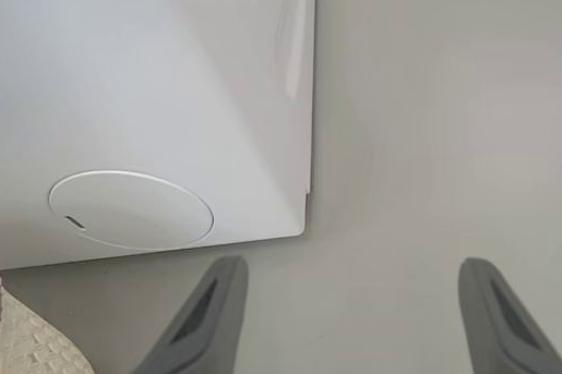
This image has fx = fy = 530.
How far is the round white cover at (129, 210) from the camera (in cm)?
34.5
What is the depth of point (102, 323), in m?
0.428
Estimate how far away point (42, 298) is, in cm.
45.2
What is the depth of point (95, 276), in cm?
45.5
